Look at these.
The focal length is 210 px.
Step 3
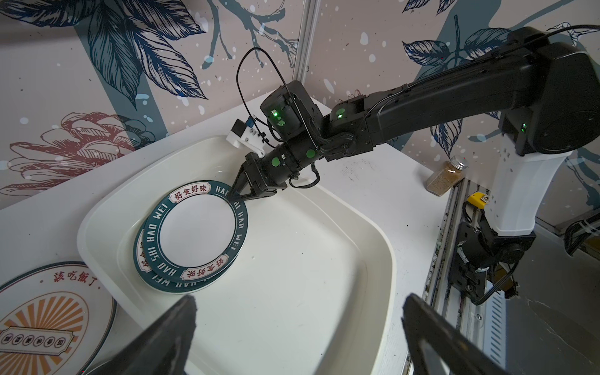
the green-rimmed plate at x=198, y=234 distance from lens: 41.8 centimetres.
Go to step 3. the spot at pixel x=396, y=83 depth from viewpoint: 69.4 centimetres.
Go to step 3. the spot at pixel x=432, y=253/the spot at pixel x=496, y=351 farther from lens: The spot at pixel x=432, y=253.
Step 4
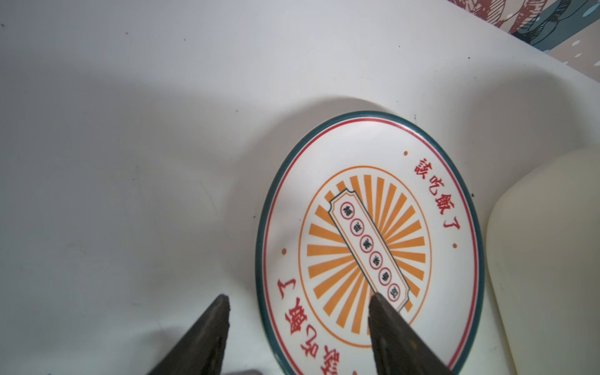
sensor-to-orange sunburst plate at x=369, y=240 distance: 14.8 centimetres.
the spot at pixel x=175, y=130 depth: 12.0 centimetres.
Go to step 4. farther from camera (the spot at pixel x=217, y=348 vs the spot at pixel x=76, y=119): The spot at pixel x=76, y=119.
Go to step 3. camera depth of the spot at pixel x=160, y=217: 41.1 centimetres.
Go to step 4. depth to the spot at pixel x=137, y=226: 10.7 centimetres.
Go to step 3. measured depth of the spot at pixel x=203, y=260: 38.9 centimetres.
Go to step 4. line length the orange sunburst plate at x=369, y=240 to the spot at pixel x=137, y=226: 13.9 centimetres.
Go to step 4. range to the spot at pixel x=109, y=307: 9.9 centimetres.
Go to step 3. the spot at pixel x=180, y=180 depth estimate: 45.2 centimetres.
